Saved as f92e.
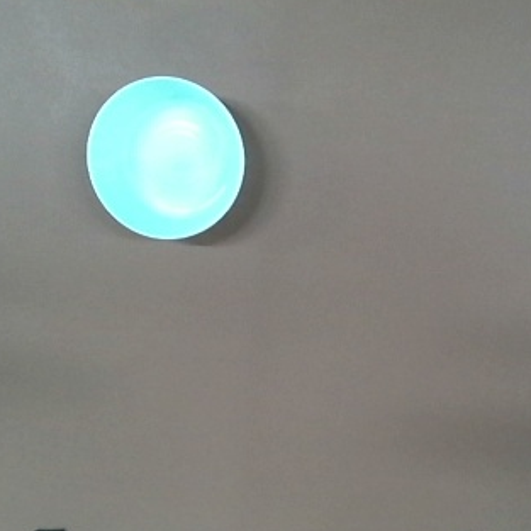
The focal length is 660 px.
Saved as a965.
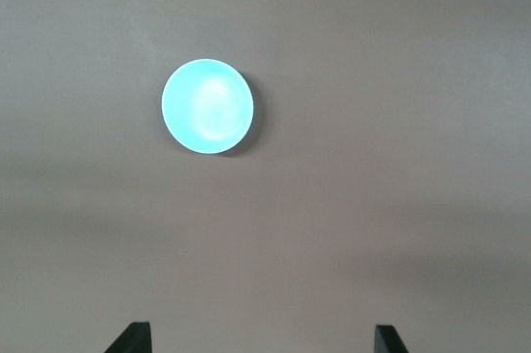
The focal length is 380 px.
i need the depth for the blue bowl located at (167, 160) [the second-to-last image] From the lens, the blue bowl located at (167, 160) is about 530 mm away.
